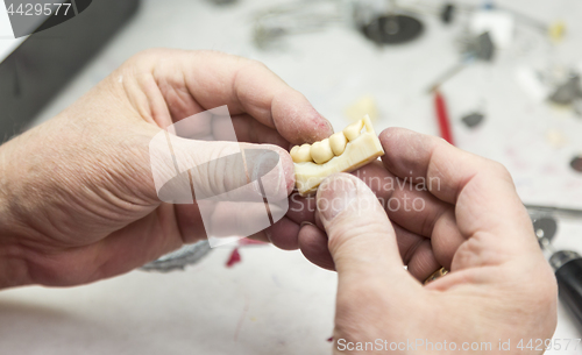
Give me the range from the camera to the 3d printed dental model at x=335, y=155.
284mm

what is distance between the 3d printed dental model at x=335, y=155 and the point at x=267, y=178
32mm

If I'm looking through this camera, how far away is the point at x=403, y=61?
426mm

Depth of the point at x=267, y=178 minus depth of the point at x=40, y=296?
-59mm

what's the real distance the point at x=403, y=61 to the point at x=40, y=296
244mm

